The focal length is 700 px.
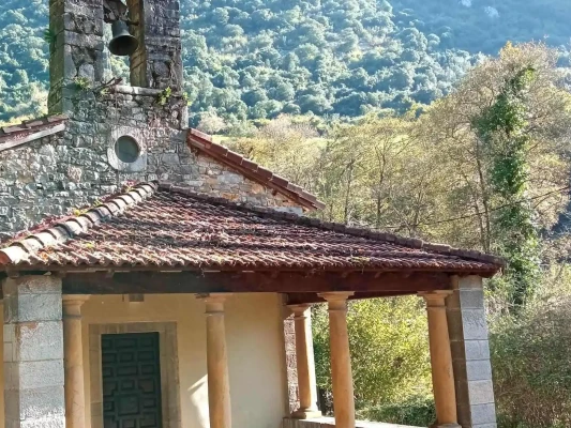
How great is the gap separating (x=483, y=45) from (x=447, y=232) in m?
53.3

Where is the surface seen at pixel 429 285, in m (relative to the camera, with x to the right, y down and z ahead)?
(1.50, 0.74, 7.33)

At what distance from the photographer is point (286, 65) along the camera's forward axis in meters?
60.4

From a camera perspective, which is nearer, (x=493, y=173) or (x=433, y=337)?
(x=433, y=337)

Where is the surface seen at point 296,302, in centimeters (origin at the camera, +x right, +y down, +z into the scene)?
(15, 121, 956)

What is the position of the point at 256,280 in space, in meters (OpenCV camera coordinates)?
(-0.26, 0.61, 6.38)

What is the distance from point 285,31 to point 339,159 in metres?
42.8

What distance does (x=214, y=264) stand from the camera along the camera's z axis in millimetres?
5773

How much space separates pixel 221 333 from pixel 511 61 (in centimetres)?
1604

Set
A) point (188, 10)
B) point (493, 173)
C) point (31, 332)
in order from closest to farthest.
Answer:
point (31, 332) → point (493, 173) → point (188, 10)

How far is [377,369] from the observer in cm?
1481

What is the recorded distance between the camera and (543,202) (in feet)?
67.5

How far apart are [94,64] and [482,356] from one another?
235 inches

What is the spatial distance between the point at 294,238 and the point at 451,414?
98.3 inches

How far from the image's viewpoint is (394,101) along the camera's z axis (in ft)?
174

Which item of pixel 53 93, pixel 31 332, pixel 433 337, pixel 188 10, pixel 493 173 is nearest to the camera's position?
pixel 31 332

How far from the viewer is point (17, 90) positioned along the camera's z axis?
149 ft

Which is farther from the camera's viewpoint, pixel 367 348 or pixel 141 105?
pixel 367 348

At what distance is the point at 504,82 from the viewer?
18894 millimetres

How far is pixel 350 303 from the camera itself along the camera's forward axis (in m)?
16.7

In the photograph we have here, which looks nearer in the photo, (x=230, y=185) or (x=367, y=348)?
(x=230, y=185)

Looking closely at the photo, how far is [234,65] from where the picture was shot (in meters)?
58.2

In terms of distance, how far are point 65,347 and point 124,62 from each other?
134 ft
